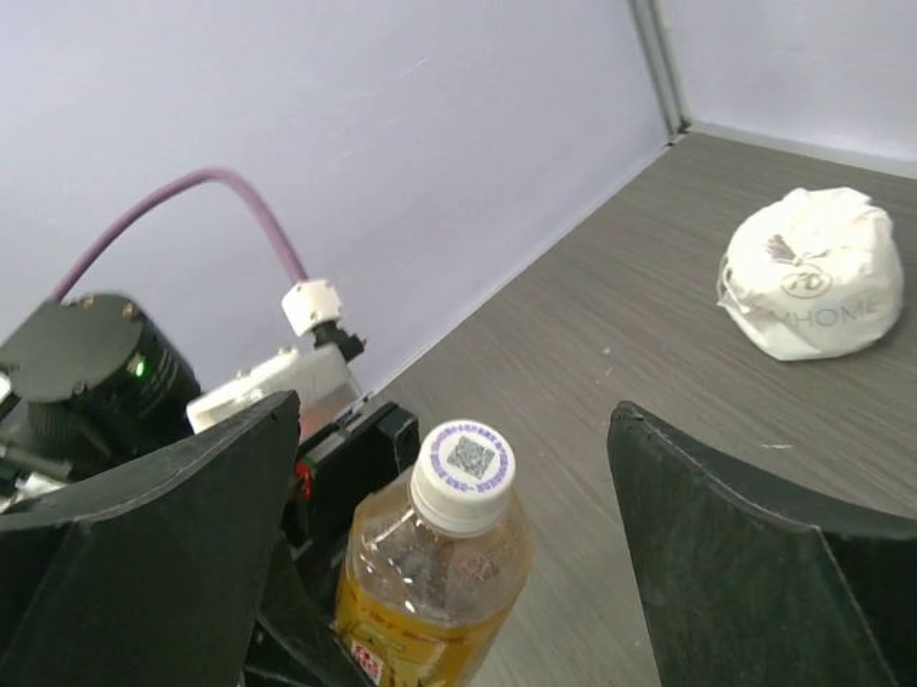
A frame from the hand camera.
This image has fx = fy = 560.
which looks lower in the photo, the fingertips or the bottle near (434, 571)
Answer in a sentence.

In the photo, the bottle near (434, 571) appears lower than the fingertips.

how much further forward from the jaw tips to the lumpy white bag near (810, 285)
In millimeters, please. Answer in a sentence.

Along where the gripper points, the separation between its tips and the lumpy white bag near (810, 285) is 243 mm.

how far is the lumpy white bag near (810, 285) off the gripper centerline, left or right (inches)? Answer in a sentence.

The side offset from the fingertips to the lumpy white bag near (810, 285) works out to 11.2 in to the right.

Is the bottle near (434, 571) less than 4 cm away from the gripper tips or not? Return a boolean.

False

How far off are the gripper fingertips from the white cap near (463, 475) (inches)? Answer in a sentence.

Measured at the fingertips, my distance to the white cap near (463, 475) is 1.4 in.

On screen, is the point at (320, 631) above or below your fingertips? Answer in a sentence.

The point at (320, 631) appears below the fingertips in the photo.

